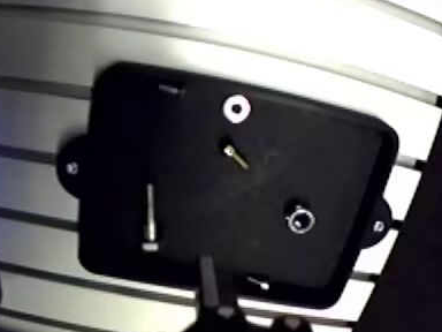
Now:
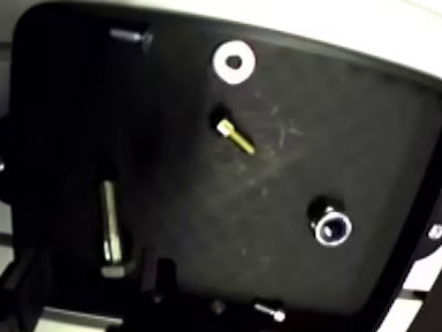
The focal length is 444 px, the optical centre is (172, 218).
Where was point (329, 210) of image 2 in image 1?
[298, 207]
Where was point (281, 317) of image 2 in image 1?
[266, 287]
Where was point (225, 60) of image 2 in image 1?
[230, 107]
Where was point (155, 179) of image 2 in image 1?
[181, 184]
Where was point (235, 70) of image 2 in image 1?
[237, 114]
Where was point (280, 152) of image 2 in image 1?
[265, 168]
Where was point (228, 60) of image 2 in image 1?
[233, 107]
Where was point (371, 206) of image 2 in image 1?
[328, 206]
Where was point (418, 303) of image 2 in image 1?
[371, 285]
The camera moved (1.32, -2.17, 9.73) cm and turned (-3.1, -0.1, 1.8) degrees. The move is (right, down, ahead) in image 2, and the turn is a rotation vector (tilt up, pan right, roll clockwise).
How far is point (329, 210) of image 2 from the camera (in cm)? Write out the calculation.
Same point in image 1: (298, 207)
Lens distortion: too large to triangulate
Depth by eye: about 19.4 cm
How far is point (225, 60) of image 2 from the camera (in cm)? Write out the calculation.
Same point in image 1: (230, 107)
Lens distortion: too large to triangulate
Depth by eye: about 17.1 cm
